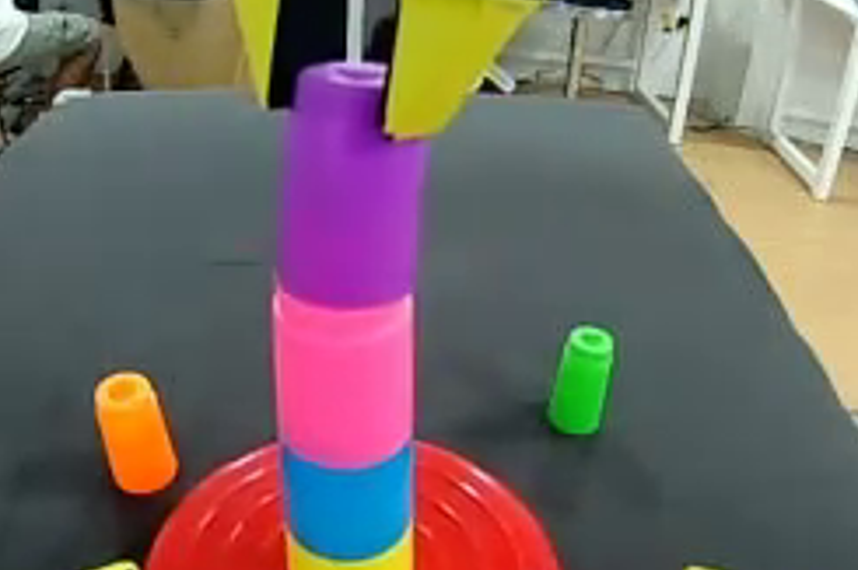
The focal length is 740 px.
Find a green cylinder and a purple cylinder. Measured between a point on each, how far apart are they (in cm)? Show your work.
Green cylinder: pixel (590, 354), depth ~ 35.0 cm
Purple cylinder: pixel (348, 180), depth ~ 16.6 cm
Difference in the image plane ~ 11.4 cm
Depth difference = 35.0 - 16.6 = 18.4 cm
Total distance = sqrt(difference in the image plane**2 + depth difference**2) = sqrt(11.4**2 + 18.4**2) = 21.6 cm
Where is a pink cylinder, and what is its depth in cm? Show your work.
Pixel: (341, 361)
Edge pixels: (278, 377), (411, 377)
Size in the image = 411 - 278 = 133 px
Real size ~ 3.6 cm
Distance from the camera = focal length * real size / size in the image = 740 * 3.6 / 133 = 20.0 cm
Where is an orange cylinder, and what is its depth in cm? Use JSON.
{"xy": [138, 442], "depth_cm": 31.6}
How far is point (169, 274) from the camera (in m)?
0.490
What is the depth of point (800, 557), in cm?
30.6
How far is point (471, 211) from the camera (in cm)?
58.1
